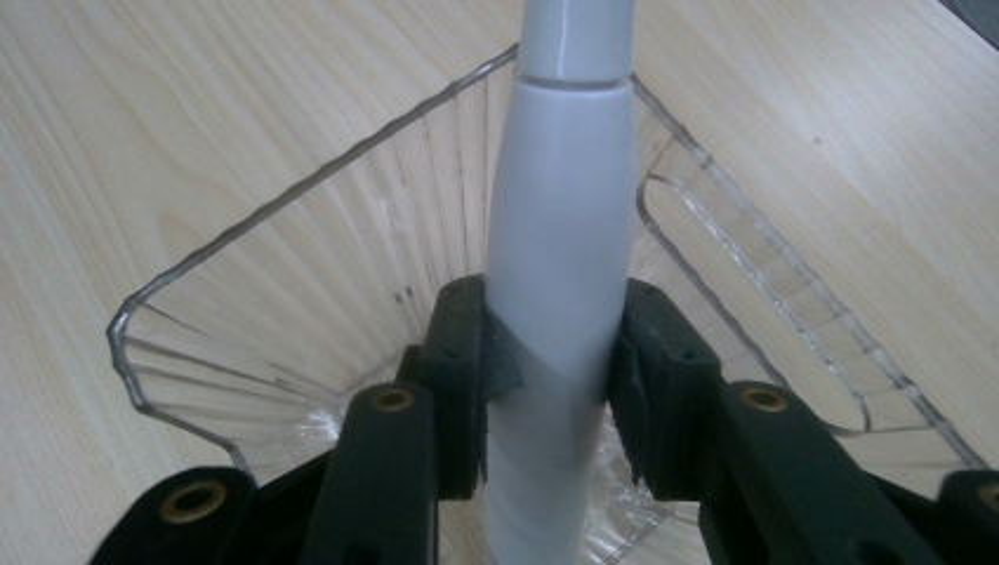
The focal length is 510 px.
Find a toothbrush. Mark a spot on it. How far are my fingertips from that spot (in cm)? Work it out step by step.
Where the fingertips would meet: pixel (539, 312), depth ≈ 11.2 cm
Toothbrush: pixel (564, 187), depth ≈ 7.8 cm
Ahead = object depth − fingertip depth = 7.8 − 11.2 = -3.4 cm
Right of the fingertips ≈ 0.1 cm
Down from the fingertips ≈ -2.1 cm
Straight-line distance = √(ahead² + right² + down²) = √((-3.4)² + 0.1² + (-2.1)²) = 4.0 cm
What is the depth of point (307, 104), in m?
0.208
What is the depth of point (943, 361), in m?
0.196
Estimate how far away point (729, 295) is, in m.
0.197
